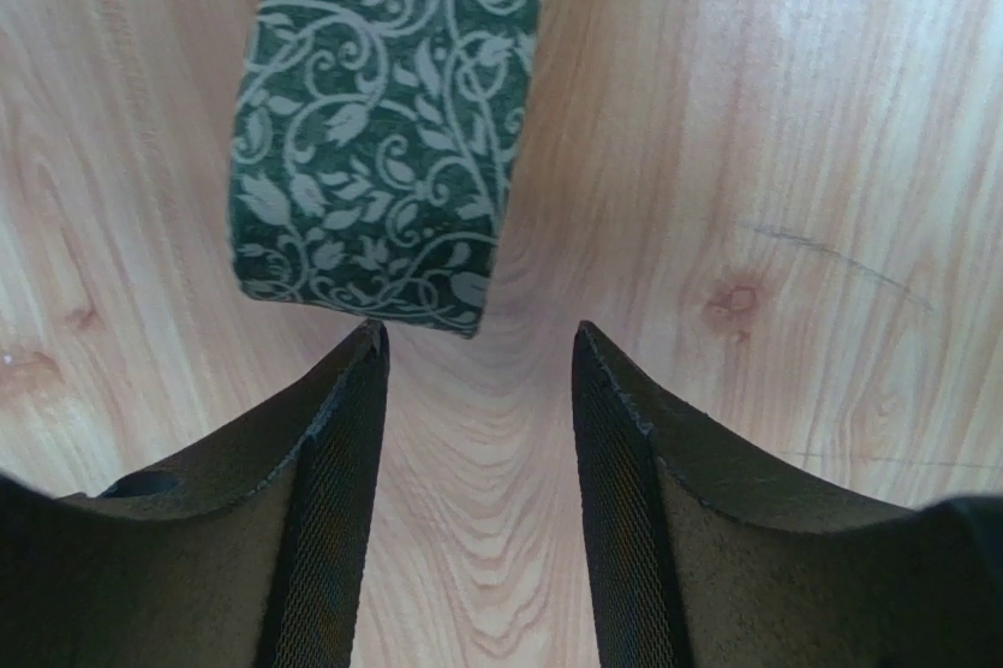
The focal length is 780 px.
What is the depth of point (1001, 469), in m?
0.172
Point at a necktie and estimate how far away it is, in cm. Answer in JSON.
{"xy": [395, 24], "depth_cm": 9.8}
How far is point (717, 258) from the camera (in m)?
0.152
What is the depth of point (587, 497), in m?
0.117
